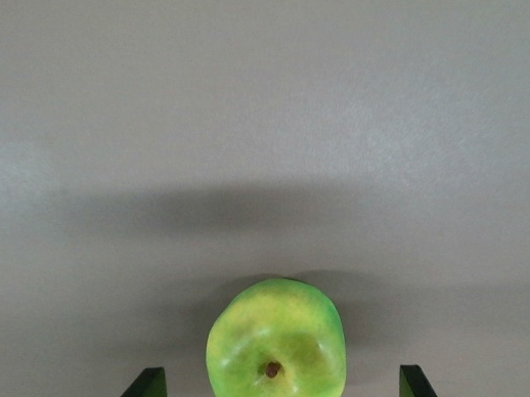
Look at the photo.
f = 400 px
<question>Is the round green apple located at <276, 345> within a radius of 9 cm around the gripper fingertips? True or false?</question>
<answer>True.</answer>
